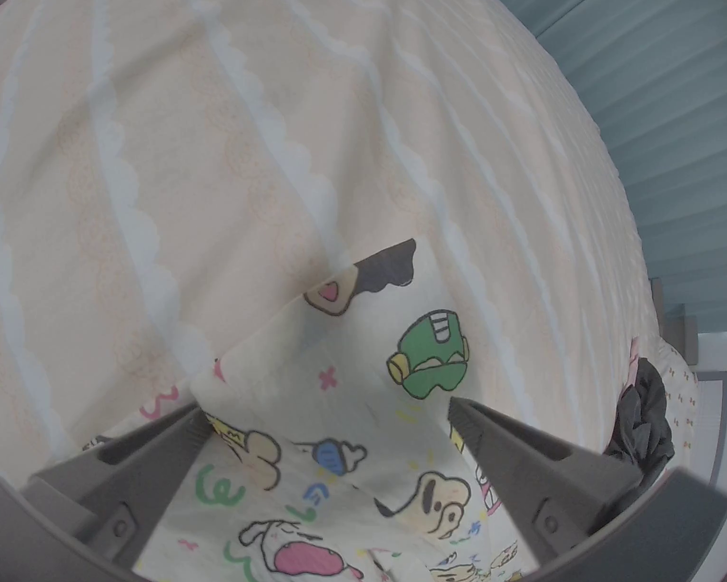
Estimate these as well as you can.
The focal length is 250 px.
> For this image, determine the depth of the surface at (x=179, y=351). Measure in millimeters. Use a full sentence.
The distance from the camera to the surface at (x=179, y=351) is 80 millimeters.
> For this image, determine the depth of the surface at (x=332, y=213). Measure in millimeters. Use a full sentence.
The distance from the camera to the surface at (x=332, y=213) is 107 millimeters.
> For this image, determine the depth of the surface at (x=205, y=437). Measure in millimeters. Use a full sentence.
The distance from the camera to the surface at (x=205, y=437) is 78 millimeters.
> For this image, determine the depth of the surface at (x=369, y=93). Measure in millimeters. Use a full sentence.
The distance from the camera to the surface at (x=369, y=93) is 125 millimeters.
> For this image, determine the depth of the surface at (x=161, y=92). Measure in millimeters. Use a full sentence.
The distance from the camera to the surface at (x=161, y=92) is 77 millimeters.
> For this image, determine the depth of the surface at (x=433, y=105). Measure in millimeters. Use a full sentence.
The distance from the camera to the surface at (x=433, y=105) is 156 millimeters.
